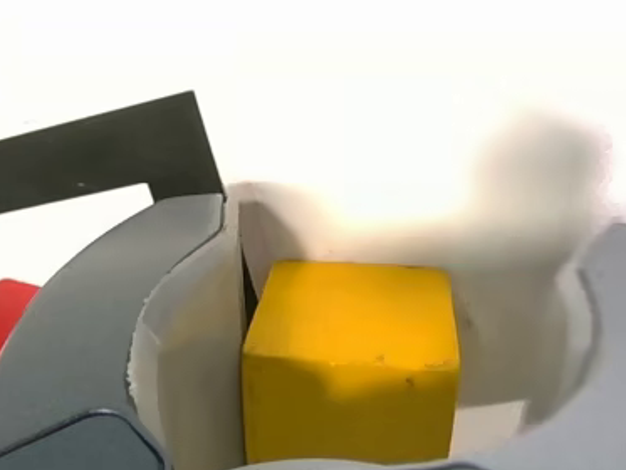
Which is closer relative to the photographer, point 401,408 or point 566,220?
point 401,408

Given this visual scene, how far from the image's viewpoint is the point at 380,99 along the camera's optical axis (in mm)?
140

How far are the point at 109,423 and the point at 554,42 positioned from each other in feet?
0.355

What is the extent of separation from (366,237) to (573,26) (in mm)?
58

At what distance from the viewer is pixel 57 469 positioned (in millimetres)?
65

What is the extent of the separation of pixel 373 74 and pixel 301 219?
0.118ft

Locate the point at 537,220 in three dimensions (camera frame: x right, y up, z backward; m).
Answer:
(0.048, 0.003, -0.147)

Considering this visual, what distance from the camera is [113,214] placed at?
0.158 metres

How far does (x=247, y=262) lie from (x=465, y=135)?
0.190ft

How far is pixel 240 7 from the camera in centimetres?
13.5

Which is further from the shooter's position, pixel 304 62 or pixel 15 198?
pixel 15 198

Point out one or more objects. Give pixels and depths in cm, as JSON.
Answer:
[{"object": "yellow cube", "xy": [349, 358], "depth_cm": 12.2}]

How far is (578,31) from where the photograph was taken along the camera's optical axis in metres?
0.131

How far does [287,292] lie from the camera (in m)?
0.141

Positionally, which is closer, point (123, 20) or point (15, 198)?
point (123, 20)

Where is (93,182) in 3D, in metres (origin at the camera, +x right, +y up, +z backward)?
(-0.053, 0.013, -0.155)

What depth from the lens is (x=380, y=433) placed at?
0.126 m

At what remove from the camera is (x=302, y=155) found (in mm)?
147
